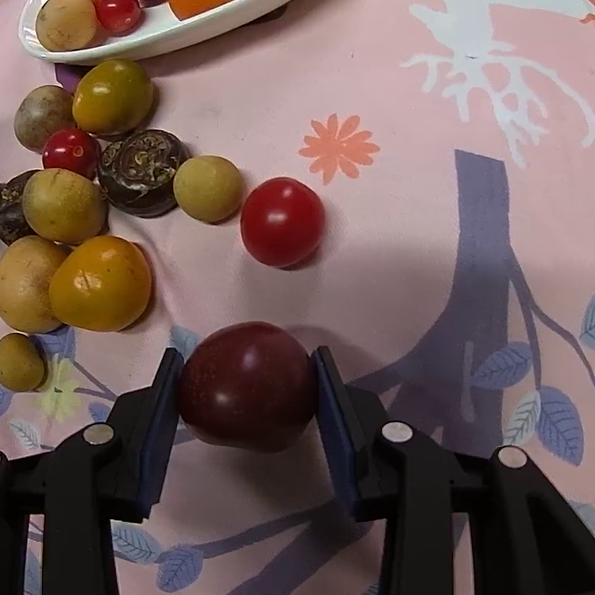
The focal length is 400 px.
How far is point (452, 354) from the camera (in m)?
0.127
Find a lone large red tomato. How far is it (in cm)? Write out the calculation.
Pixel: (283, 221)
Edges: (269, 266), (294, 179)
Apparent span = sqrt((294 - 269)**2 + (266 - 179)**2) = 91 px
Physical span ~ 3.2 cm
Depth = focal length * physical span / apparent span = 400 * 3.2 / 91 = 14.1 cm
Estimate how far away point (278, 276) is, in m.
0.152
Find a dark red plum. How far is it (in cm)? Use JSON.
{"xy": [247, 386], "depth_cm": 9.5}
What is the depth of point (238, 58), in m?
0.190
